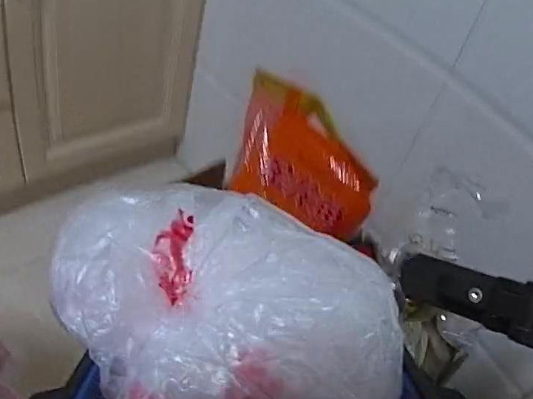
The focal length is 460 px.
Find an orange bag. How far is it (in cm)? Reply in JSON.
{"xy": [299, 166], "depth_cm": 75.3}
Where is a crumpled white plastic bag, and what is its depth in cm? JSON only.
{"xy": [233, 336], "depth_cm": 10.4}
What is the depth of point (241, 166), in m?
0.795
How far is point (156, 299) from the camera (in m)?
0.109
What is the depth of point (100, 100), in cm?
90.4
